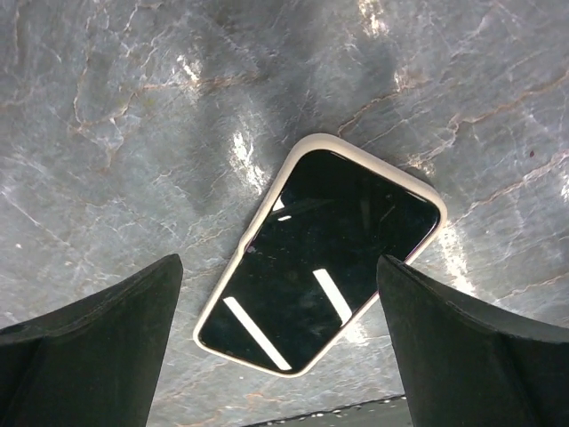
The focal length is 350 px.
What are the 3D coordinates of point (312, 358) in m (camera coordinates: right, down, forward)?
(0.018, 0.088, 0.210)

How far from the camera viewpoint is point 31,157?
15.6cm

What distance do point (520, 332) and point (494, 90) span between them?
0.330 feet

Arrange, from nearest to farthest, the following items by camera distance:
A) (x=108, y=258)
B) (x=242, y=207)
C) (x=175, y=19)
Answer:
(x=175, y=19) → (x=242, y=207) → (x=108, y=258)

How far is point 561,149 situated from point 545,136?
1.1cm

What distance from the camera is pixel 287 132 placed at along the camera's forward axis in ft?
0.47

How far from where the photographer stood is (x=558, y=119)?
13.6 centimetres

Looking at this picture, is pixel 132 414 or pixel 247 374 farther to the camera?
pixel 247 374

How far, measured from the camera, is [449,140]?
14.3 centimetres

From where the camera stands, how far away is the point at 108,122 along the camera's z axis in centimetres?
14.6

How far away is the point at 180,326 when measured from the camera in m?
0.22

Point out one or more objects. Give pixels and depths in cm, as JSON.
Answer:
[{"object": "grey marbled tabletop", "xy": [133, 107], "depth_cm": 14.1}]

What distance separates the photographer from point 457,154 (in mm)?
146

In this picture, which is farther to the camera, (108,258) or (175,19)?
(108,258)

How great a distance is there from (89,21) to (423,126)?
133 millimetres

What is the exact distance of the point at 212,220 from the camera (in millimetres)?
171

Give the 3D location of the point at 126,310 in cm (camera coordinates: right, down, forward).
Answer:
(-4.4, 2.7, 9.7)

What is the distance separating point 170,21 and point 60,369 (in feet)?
0.37
